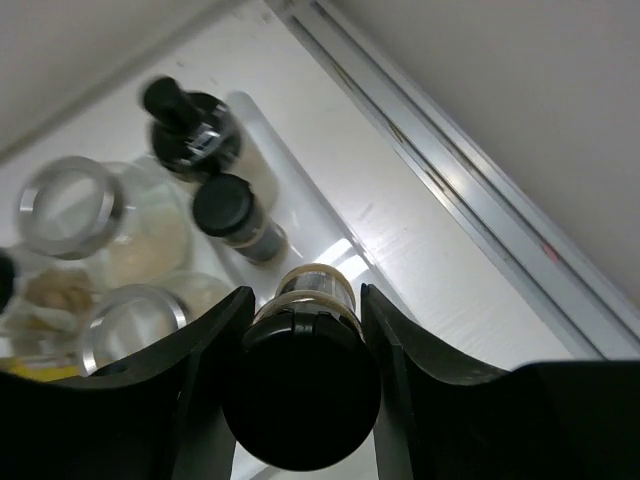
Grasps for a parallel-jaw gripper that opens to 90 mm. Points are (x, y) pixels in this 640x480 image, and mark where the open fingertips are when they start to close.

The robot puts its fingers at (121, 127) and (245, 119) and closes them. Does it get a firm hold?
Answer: Yes

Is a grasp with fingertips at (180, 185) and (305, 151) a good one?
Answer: No

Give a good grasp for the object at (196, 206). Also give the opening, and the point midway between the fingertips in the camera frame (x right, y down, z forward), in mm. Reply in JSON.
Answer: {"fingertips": [[119, 144], [247, 120]], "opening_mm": 84, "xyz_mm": [-87, -69, 245]}

